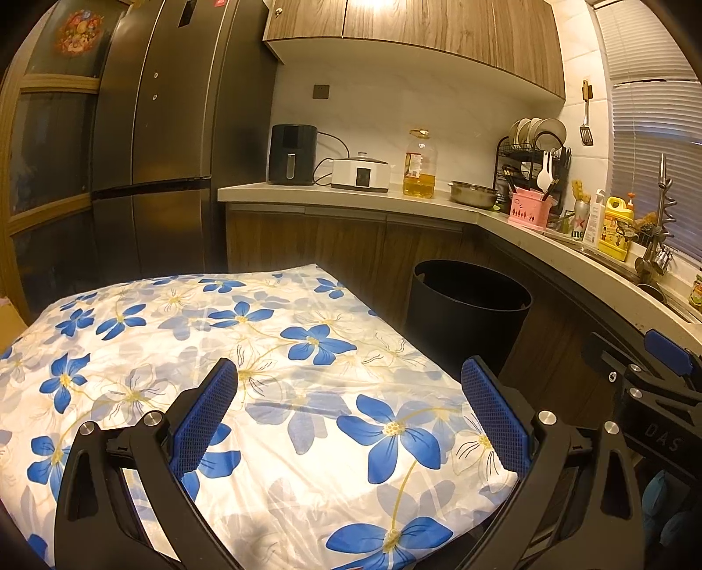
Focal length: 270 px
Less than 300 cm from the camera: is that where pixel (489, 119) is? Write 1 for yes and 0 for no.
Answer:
1
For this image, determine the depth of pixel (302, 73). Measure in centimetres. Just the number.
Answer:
116.4
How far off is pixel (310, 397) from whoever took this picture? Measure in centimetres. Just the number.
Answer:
27.3
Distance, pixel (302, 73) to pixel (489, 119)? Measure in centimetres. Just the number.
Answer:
111.5
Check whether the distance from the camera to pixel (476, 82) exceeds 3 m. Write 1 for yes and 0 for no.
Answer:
0
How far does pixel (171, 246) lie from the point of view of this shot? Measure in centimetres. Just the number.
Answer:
86.6
